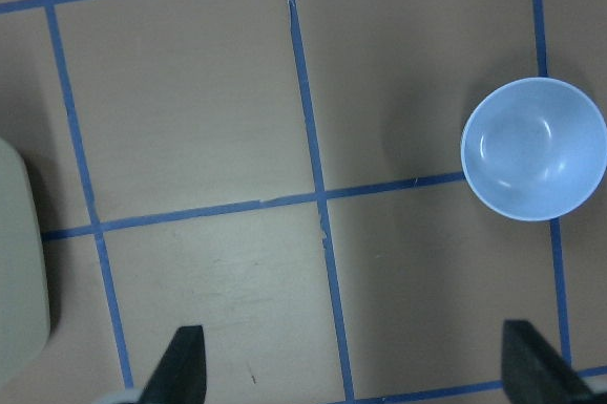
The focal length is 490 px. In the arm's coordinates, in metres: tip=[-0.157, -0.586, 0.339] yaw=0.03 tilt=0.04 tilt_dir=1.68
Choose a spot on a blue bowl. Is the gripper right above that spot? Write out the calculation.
Blue bowl: at (535, 139)
Going straight down, the gripper lands at: (328, 190)
Offset right in the image ≈ 0.209 m
Offset up in the image ≈ 0.050 m
Image right, in the arm's axes = (cos(yaw), sin(yaw)) = (cos(0.03), sin(0.03)) = (1.000, 0.030)
Image up, in the arm's axes = (-sin(yaw), cos(yaw)) = (-0.030, 1.000)
Move = offset right × image right + offset up × image up = 0.209 × (1.000, 0.030) + 0.050 × (-0.030, 1.000) = (0.207, 0.056) m
Goal = tip + move = (-0.157, -0.586) + (0.207, 0.056) = (0.050, -0.530) m
Distance to move = √(0.207² + 0.056²) = 0.214 m
Lined up (within 0.02 m)? 0.214 ≥ 0.02, so no
